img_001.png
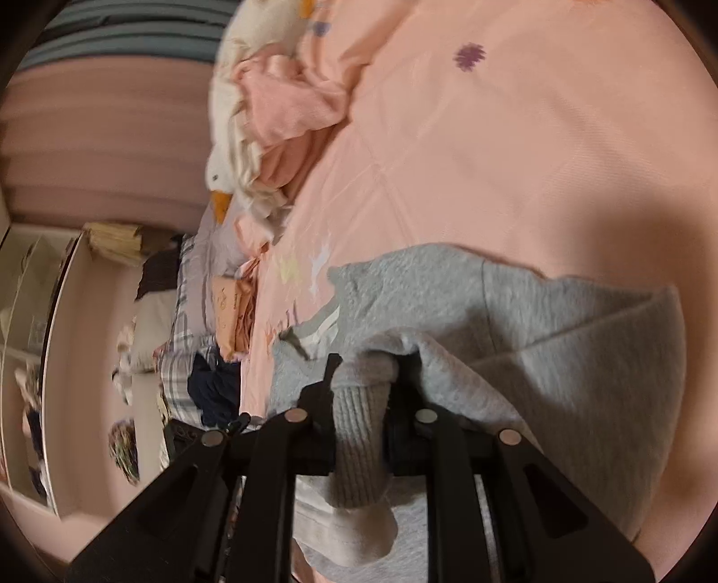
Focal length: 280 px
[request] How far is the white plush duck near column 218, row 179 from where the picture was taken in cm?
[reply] 70
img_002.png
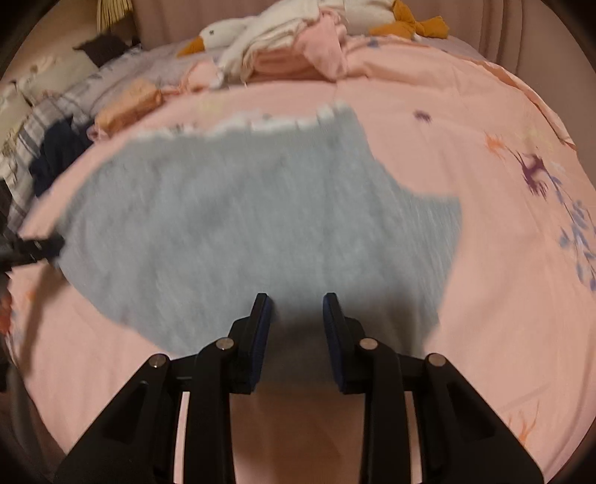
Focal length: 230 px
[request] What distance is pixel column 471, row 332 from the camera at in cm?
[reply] 11
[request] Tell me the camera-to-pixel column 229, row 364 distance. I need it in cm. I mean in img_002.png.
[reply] 7
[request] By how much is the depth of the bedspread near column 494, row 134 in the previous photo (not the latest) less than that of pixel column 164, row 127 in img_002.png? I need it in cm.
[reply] 21
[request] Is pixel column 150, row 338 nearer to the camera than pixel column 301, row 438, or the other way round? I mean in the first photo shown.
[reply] pixel column 301, row 438
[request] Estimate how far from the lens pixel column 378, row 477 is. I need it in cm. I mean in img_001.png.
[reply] 7
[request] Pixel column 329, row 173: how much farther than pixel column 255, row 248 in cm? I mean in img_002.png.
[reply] 3
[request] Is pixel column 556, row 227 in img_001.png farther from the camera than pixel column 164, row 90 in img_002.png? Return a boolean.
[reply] false
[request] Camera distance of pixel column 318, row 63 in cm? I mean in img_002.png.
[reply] 30
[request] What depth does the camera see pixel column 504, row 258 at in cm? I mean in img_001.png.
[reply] 12
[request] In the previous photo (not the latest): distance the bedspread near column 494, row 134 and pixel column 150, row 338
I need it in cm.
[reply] 149
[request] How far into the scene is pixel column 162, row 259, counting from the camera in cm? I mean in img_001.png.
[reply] 126
